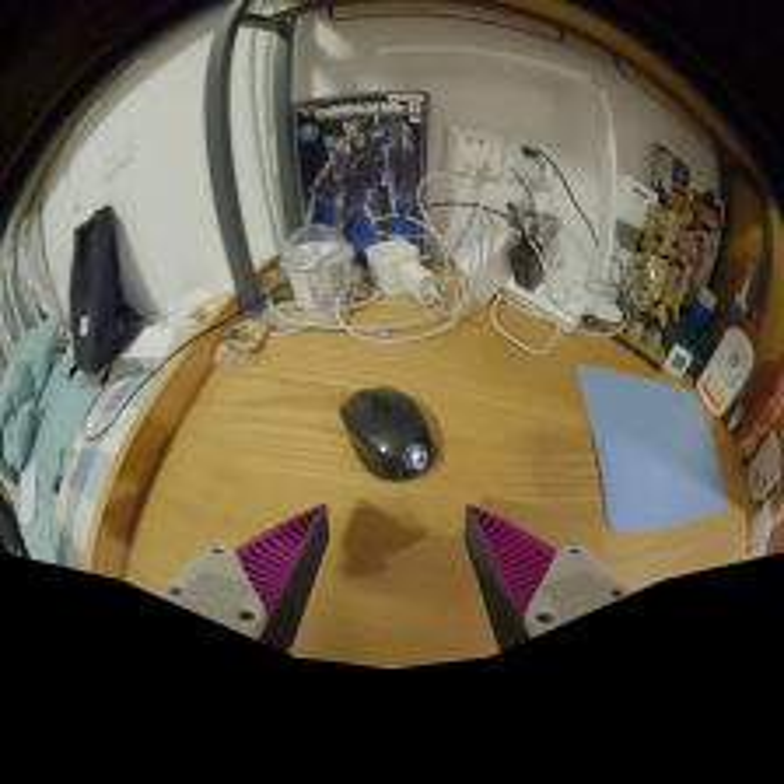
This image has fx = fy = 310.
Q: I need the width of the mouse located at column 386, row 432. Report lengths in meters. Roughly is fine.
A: 0.06 meters
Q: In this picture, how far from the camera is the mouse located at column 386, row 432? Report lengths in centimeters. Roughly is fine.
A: 24 centimeters
